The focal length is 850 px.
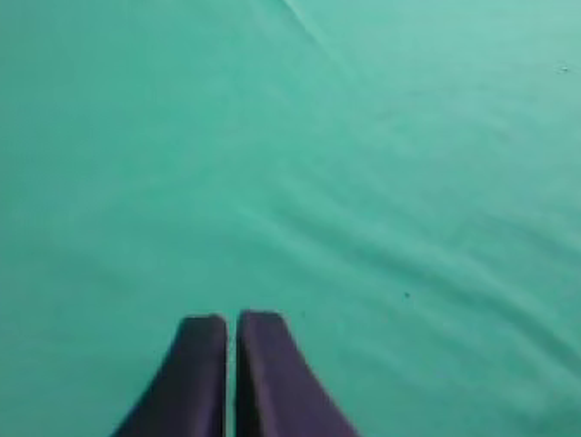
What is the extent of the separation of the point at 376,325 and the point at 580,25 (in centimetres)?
28.7

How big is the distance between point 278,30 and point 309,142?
9.6 centimetres

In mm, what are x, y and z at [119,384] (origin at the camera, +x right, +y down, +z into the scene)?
(-74, 72, 370)

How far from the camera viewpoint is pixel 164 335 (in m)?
0.39

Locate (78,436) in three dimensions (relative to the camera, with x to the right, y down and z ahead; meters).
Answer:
(-0.088, 0.090, 0.354)

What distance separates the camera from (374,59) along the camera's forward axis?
0.52m

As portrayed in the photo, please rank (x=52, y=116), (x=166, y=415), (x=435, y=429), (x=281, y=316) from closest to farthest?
1. (x=166, y=415)
2. (x=435, y=429)
3. (x=281, y=316)
4. (x=52, y=116)

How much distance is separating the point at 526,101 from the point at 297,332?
0.22 metres

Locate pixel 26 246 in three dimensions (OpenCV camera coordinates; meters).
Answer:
(-0.128, 0.014, 0.404)

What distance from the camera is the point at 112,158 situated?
0.45m

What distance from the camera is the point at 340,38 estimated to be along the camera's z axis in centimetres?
53.2

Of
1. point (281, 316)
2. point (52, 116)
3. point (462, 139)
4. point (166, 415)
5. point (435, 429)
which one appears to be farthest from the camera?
point (462, 139)

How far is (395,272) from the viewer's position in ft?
1.41

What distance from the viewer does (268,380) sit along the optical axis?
0.10 meters

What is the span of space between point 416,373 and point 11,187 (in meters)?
0.22

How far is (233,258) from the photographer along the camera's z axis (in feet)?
1.38

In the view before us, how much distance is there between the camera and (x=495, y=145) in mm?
494

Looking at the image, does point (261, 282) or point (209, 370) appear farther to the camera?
point (261, 282)

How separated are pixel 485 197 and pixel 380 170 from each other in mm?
58

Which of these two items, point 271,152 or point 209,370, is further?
point 271,152

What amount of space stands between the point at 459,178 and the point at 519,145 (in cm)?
4.9

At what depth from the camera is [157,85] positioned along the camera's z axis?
1.585 feet

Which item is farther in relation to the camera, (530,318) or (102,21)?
(102,21)
